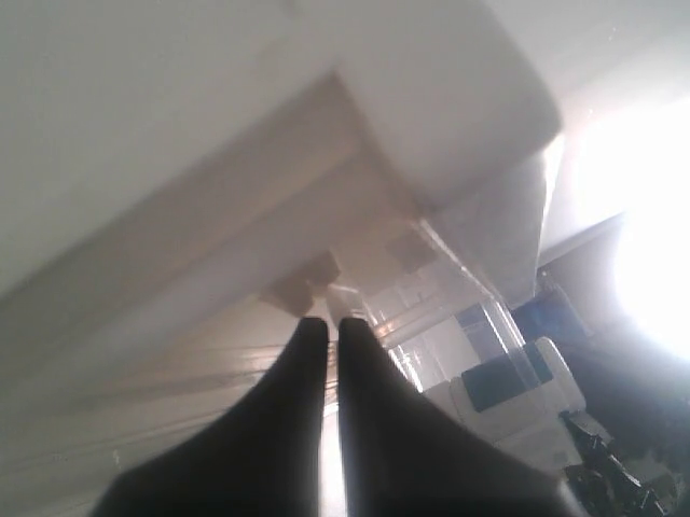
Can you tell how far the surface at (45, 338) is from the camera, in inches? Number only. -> 3.3
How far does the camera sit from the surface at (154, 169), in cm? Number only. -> 7.7
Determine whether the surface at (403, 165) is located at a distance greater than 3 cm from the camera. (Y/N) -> Y
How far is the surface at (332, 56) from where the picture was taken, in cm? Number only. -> 6.8
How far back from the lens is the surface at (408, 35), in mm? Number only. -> 64
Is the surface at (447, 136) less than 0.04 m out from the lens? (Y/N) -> N
